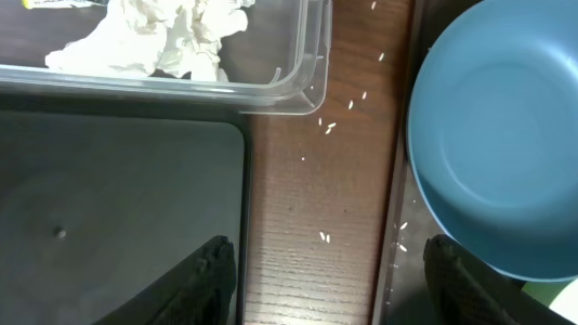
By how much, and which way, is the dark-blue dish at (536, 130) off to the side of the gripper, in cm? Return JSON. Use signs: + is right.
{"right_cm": 17.2}
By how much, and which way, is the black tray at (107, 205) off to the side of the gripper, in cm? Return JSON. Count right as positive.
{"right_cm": -15.5}
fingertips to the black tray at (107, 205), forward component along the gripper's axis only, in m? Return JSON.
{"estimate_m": 0.127}
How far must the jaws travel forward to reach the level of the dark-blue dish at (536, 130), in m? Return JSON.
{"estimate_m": 0.188}
